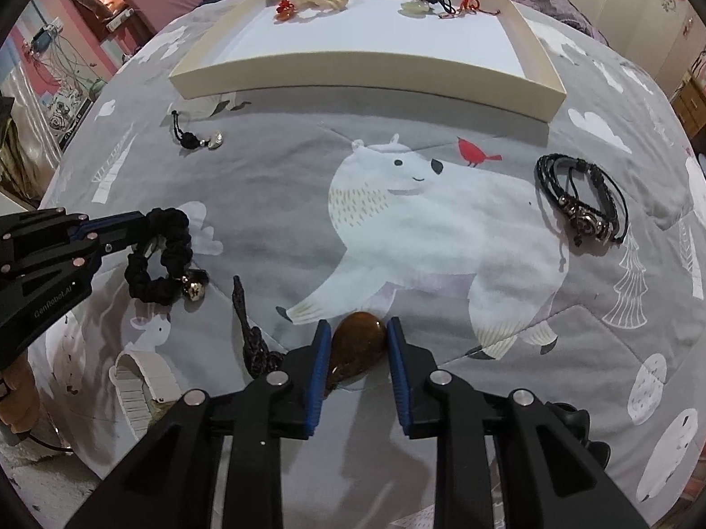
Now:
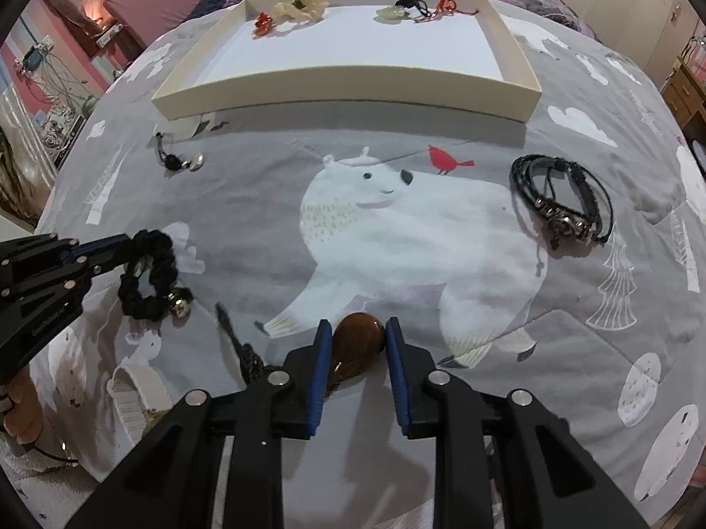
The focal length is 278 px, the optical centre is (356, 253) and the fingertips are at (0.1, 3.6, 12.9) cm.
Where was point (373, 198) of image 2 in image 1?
[404, 185]
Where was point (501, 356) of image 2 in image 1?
[526, 349]
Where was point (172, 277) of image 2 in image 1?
[187, 259]
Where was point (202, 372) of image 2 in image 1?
[214, 359]
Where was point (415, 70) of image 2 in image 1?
[443, 62]
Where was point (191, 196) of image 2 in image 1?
[209, 175]
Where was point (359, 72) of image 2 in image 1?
[391, 59]
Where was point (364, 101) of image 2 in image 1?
[389, 89]
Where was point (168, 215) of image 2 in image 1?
[183, 194]
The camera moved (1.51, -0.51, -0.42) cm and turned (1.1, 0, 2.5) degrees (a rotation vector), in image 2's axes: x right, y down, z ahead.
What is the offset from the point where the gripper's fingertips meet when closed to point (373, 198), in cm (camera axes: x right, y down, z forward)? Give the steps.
Same point in image 1: (404, 185)
Lens distortion: small
With the camera's turn undone = (404, 185) rotated by (-1.1, 0, -2.5) degrees = (401, 189)
Disparity in x = 401 - 373 = 28 px
Pixels from centre = 401 - 356 = 45 px
Depth = (focal length · move right - pixels from centre · move ahead) / disparity = (278 · 1.51 - 45 · (-0.42)) / 28 = (419.78 - (-18.9)) / 28 = 438.68 / 28 = 15.7 cm
Right of the camera = (x - centre x) · depth / focal length = (373 - 356) · 15.7 / 278 = 1.0 cm
Down from the camera = (y - centre y) · depth / focal length = (198 - 253) · 15.7 / 278 = -3.1 cm
From the fingertips = (right, down, depth) - fingertips = (1.0, -3.1, 15.7) - (0.1, 3.6, 12.9) = (0.9, -6.7, 2.8) cm
Between the fingers? no
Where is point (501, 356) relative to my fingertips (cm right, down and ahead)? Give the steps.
Same point in image 1: (526, 349)
Lens distortion: too large to triangulate
Depth by eye ≈ 12.2 cm
Right of the camera ≈ 7.5 cm
Down from the camera ≈ 5.3 cm
From the fingertips = (right, down, depth) - fingertips = (7.5, 5.3, 12.2) - (0.1, 3.6, 12.9) = (7.4, 1.7, -0.7) cm
Between the fingers? no
